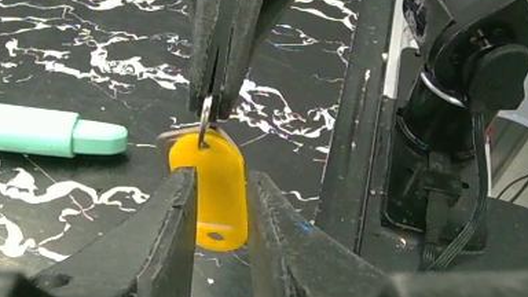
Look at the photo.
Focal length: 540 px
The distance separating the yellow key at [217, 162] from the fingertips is 6 mm.
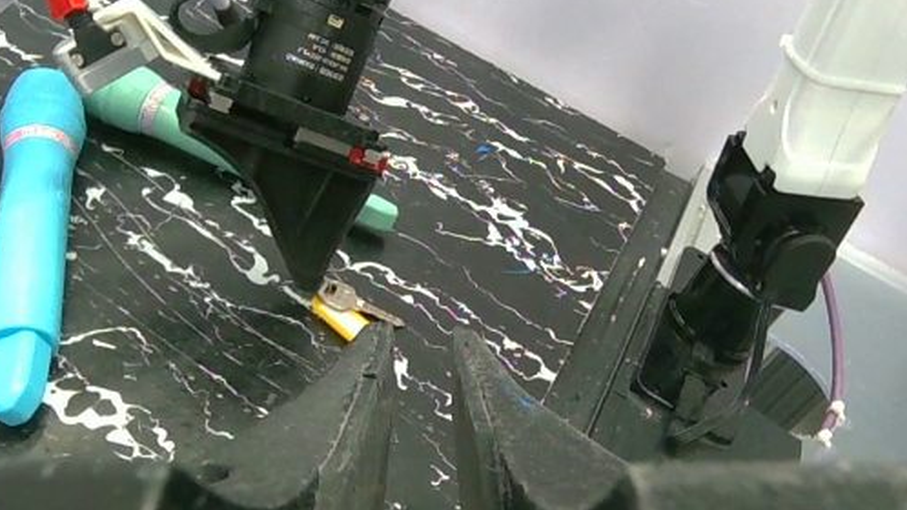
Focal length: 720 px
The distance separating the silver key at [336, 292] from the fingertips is 282 mm.
